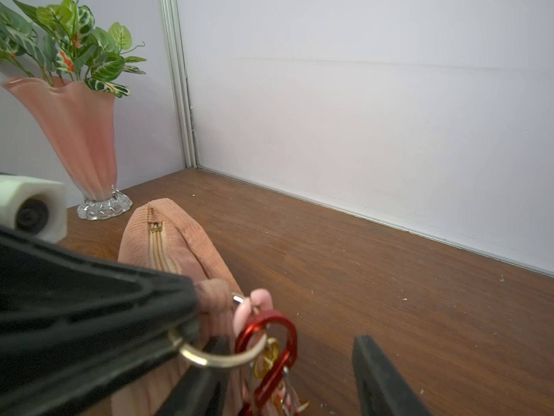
Between point (432,67) and point (271,178), the greater distance from the camera belongs to point (271,178).
Weighing point (291,315) against point (13,196) for camera distance, the nearer is point (13,196).
Measured from the camera, point (326,400) is 22.8 centimetres away.
